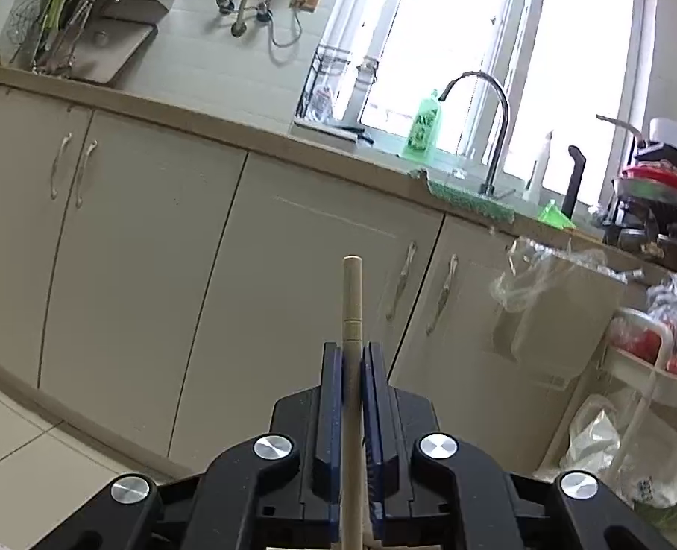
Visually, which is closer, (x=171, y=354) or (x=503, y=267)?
(x=503, y=267)

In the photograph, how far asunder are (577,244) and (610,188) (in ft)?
2.636

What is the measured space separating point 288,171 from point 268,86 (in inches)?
26.34

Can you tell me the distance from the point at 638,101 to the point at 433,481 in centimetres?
171.9

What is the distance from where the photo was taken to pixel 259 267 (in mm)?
831

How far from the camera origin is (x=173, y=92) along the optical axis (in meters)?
1.344

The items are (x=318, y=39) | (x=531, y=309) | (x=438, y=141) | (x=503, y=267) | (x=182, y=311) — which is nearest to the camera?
(x=531, y=309)

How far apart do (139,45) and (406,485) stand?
62.93 inches

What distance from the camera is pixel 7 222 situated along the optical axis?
87.3 centimetres

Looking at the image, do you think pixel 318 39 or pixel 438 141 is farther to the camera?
pixel 438 141

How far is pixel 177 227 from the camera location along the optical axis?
0.837m

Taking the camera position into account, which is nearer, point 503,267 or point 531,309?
point 531,309

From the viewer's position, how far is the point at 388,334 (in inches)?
32.29

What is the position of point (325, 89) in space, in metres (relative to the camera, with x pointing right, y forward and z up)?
(-0.042, 1.370, 0.586)

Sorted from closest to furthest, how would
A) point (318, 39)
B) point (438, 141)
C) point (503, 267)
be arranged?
point (503, 267) < point (318, 39) < point (438, 141)

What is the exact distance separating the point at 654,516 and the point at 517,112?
4.140 feet

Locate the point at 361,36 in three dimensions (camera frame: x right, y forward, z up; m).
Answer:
(0.075, 1.396, 0.797)

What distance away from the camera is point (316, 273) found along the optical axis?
82.2 cm

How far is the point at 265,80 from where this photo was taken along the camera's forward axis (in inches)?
52.29

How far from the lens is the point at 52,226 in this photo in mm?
862

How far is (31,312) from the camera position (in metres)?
0.895

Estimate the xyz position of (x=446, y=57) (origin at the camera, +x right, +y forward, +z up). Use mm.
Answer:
(370, 1406, 736)

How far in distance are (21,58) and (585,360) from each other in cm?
183.9
